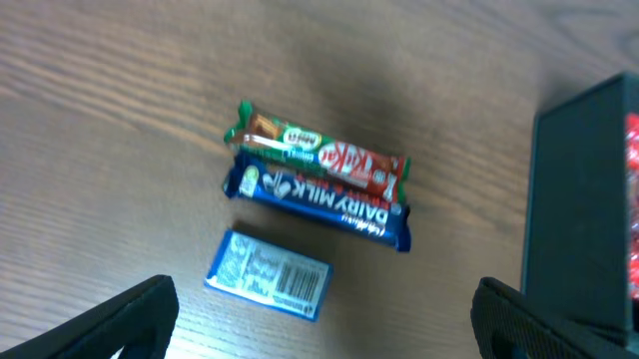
To drag a selection box from the center of the blue wrapper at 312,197 to the center of the blue packet at 258,272 in top-origin pixel coordinates, would the y displacement be negative or positive? Answer: positive
If the image is covered over from the top downward, is the blue packet at 258,272 hidden before the blue wrapper? Answer: no
